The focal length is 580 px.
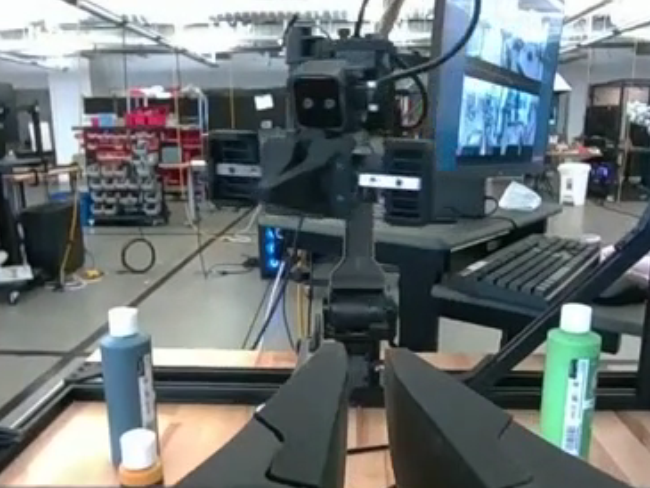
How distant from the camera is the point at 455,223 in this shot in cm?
115.1

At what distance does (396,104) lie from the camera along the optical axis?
526 millimetres

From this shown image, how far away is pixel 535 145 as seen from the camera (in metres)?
1.35

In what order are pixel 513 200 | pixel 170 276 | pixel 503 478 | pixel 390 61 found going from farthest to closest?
pixel 170 276
pixel 513 200
pixel 390 61
pixel 503 478

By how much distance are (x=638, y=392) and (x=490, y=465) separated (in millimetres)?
735

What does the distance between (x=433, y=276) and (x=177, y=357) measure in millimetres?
451

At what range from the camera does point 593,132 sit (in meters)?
5.42

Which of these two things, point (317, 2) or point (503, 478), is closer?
point (503, 478)

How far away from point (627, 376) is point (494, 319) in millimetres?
230

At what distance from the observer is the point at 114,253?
5021mm

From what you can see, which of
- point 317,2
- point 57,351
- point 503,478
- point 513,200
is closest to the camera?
point 503,478

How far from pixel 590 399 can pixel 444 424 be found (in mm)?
555

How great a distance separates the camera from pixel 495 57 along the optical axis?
1111mm

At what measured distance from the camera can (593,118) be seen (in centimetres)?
539.7

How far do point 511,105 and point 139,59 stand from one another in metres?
4.79

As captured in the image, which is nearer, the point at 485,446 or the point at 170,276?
the point at 485,446

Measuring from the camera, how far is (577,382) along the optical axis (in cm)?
55.0

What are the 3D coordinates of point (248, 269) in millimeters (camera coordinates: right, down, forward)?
(-618, 211, 4629)

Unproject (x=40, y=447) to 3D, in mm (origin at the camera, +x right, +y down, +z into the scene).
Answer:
(-312, 223, 612)

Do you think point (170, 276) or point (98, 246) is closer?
point (170, 276)

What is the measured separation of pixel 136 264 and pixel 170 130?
1490 mm

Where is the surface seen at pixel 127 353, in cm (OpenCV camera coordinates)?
(-19.0, 10.5, 54.6)

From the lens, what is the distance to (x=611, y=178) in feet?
17.66
